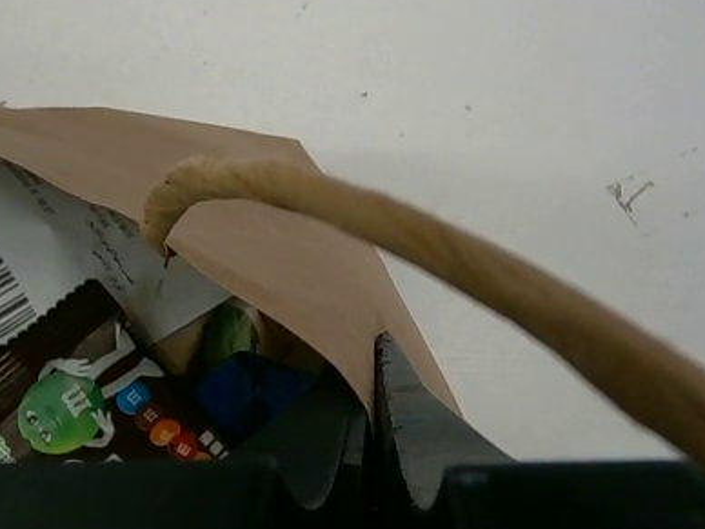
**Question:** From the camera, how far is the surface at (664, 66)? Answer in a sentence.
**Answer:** The camera sees the surface at (664, 66) at a depth of 535 mm.

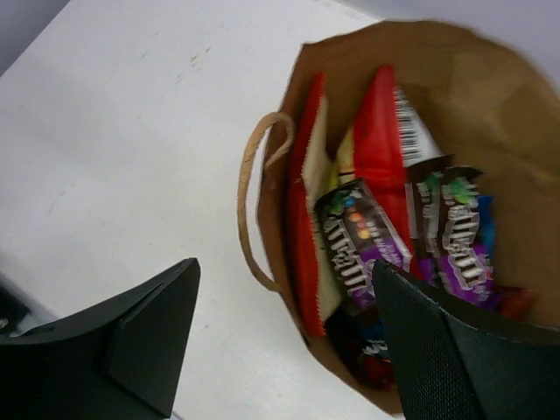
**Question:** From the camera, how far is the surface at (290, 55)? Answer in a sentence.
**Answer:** The camera sees the surface at (290, 55) at a depth of 593 mm.

